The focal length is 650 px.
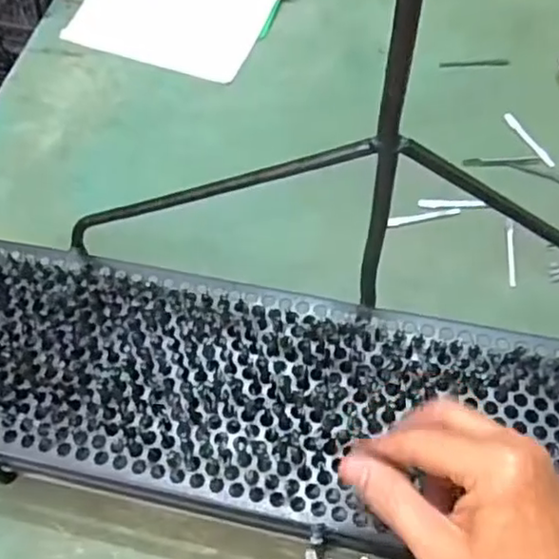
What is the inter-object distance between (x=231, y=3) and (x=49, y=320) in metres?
0.428

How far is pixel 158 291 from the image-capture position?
432 mm

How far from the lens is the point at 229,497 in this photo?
1.204 ft

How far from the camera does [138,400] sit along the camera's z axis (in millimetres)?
396

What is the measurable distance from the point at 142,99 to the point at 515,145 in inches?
14.17

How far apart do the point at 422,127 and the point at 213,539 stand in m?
0.396

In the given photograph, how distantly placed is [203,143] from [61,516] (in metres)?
0.353

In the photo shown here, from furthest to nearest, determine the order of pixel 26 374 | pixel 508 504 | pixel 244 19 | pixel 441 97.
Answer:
pixel 244 19 > pixel 441 97 > pixel 26 374 > pixel 508 504

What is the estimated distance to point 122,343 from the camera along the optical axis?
1.362 feet

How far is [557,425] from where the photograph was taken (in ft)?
1.246

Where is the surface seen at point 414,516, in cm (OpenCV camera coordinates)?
(6.0, 10.6, 29.2)

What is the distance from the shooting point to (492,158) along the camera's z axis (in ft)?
1.890

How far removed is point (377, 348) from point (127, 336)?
0.160 meters

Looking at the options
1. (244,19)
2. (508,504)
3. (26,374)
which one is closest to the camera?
(508,504)

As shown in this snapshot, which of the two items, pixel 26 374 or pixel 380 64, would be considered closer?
pixel 26 374

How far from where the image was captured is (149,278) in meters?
0.442

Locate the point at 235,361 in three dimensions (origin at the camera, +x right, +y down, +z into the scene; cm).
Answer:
(-2.8, 5.2, 40.8)

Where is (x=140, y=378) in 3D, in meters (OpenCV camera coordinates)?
(-0.086, 0.062, 0.403)

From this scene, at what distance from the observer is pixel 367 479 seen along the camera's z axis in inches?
12.11

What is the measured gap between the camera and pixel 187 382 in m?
0.402

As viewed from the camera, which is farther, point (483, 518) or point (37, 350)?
point (37, 350)

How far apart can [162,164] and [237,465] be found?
0.329 m

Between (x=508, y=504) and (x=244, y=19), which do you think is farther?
(x=244, y=19)
